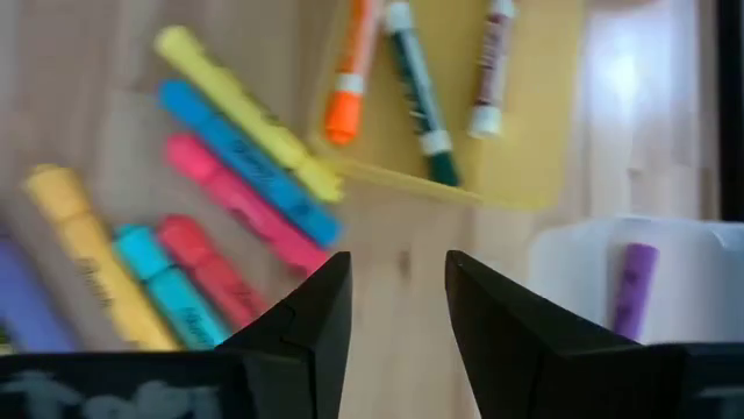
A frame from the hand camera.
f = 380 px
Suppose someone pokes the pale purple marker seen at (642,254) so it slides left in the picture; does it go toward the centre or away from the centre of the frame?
toward the centre
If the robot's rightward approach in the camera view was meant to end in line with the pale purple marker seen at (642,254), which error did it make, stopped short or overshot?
stopped short
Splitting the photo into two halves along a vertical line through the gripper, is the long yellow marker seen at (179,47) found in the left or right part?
left
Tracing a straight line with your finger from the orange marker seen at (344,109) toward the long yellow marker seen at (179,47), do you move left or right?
left
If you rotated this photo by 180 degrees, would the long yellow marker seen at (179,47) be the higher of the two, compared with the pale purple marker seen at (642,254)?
no
